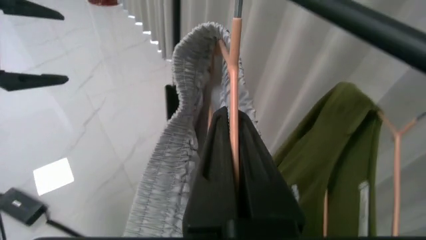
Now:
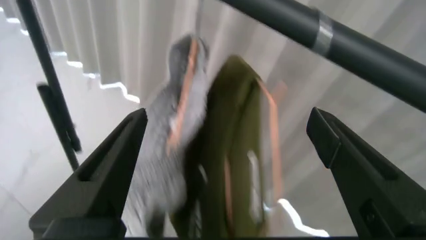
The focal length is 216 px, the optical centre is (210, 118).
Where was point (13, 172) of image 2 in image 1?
[126, 149]
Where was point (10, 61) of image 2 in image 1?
[138, 64]
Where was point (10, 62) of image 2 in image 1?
[138, 65]
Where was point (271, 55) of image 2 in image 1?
[382, 83]
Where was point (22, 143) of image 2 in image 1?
[134, 129]
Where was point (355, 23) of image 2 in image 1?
out of view
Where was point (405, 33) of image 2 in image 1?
out of view
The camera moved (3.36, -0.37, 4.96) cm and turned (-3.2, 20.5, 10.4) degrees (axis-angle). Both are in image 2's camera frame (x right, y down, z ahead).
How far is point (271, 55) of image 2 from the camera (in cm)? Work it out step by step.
Same point in image 1: (382, 83)
Lens distortion: small
Corrected for the turn = (382, 83) rotated by (3.2, -20.5, -10.4) degrees = (274, 58)
Disparity in x = 274 − 271 = 3 px, too small to triangulate
Estimated depth ≈ 80.9 cm
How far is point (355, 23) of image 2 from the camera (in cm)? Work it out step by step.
Same point in image 1: out of view, so can't triangulate
Estimated depth ≈ 60.2 cm
